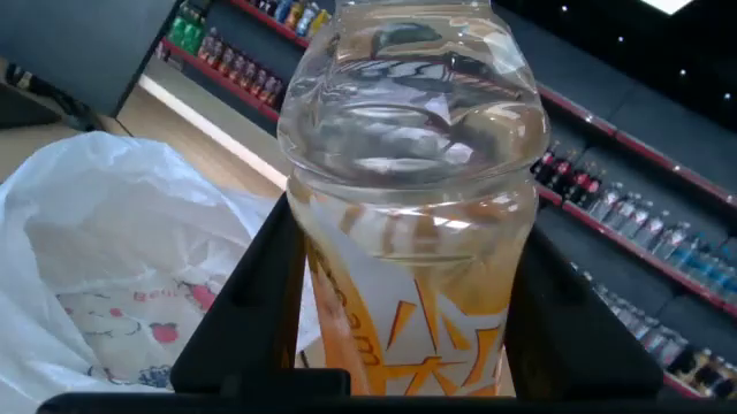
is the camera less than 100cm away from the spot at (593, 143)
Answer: no
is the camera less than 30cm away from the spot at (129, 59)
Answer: no
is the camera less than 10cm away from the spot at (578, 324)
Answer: yes
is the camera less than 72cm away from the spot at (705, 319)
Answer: no
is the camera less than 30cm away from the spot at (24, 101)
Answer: no
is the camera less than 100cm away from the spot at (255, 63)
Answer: no
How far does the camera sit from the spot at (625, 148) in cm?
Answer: around 177cm
